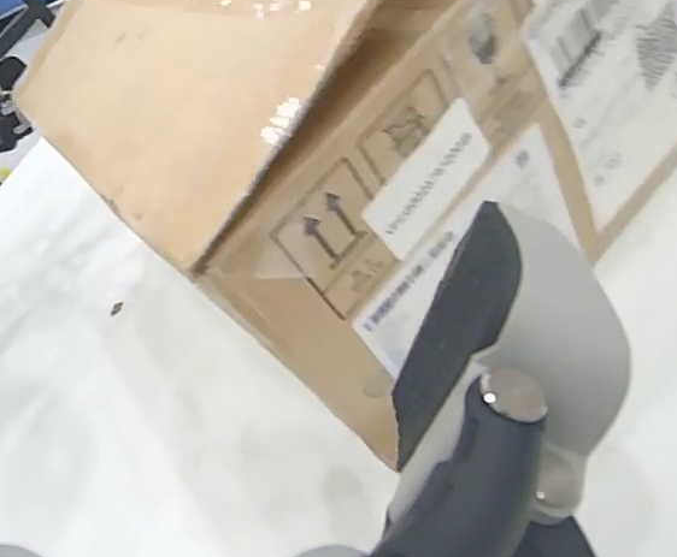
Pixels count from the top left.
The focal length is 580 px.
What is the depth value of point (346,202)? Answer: About 19.1 centimeters.
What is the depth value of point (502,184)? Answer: About 23.4 centimeters.
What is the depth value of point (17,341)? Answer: About 48.3 centimeters.
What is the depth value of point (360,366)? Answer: About 22.8 centimeters.
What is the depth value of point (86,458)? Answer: About 36.9 centimeters.
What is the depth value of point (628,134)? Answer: About 27.2 centimeters.
